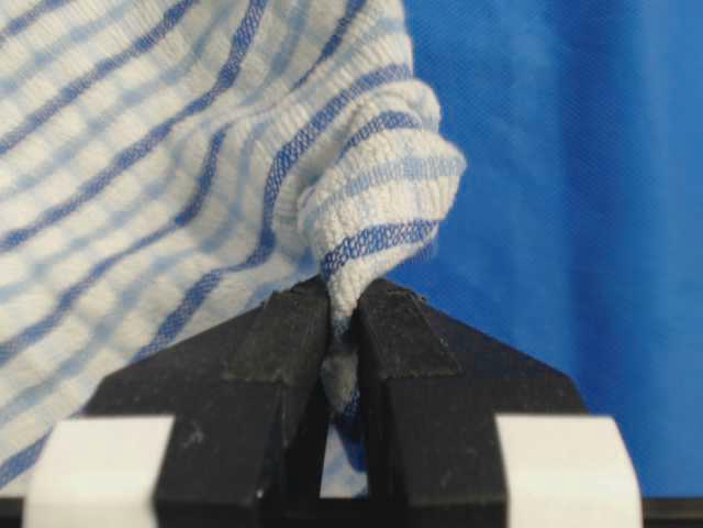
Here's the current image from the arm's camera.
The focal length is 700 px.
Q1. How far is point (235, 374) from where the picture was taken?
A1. 9.5 centimeters

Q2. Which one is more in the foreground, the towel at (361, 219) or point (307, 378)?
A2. point (307, 378)

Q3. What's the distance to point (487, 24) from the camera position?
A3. 22.8 centimeters

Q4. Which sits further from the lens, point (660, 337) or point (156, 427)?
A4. point (660, 337)

